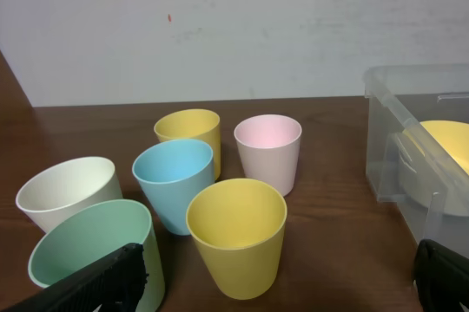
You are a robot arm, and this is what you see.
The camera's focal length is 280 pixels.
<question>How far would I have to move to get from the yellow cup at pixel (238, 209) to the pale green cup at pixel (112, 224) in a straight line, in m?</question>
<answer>About 0.106 metres</answer>
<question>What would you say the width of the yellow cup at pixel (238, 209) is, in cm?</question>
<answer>About 6.9 centimetres</answer>
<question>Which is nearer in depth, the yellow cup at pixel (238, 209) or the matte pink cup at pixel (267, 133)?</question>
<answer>The yellow cup</answer>
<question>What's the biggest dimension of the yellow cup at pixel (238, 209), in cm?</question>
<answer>About 9.8 centimetres</answer>
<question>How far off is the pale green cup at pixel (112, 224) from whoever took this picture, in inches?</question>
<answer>About 9.2 inches</answer>
